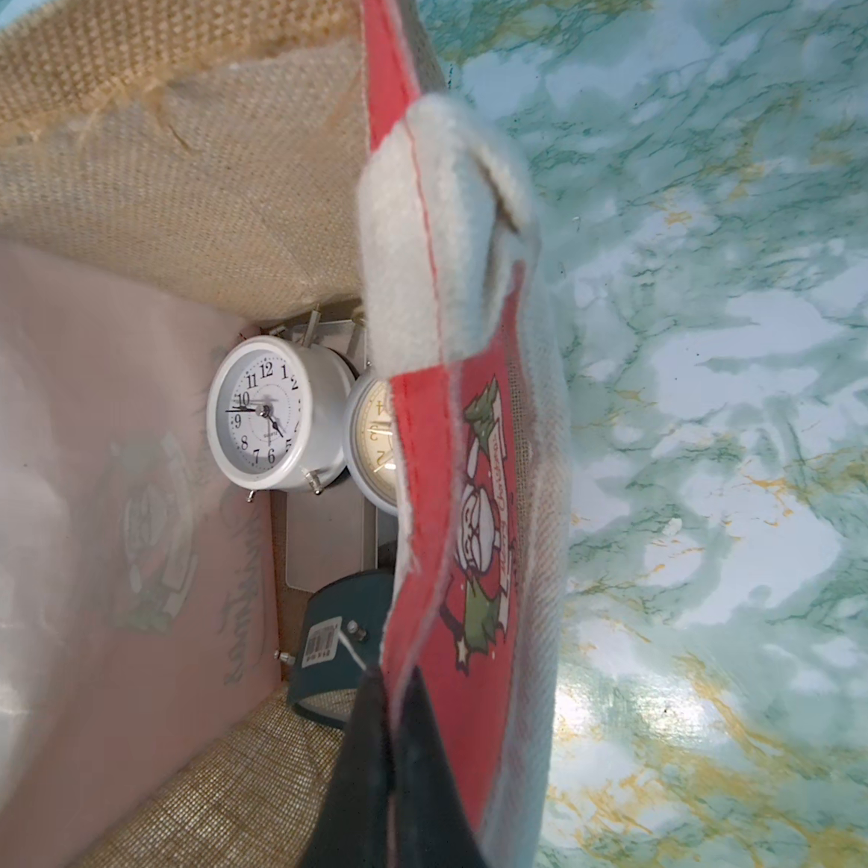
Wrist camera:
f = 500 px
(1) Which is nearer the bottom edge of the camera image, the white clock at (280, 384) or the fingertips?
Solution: the fingertips
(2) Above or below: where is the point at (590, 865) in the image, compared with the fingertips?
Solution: below
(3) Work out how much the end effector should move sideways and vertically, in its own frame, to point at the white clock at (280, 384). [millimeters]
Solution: left by 50 / down by 25
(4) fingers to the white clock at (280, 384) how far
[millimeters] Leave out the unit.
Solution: 203
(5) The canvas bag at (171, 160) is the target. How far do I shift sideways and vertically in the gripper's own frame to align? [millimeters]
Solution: left by 59 / up by 84
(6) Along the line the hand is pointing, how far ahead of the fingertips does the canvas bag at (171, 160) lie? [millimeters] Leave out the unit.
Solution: 100
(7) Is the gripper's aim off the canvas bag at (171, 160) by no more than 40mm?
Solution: no
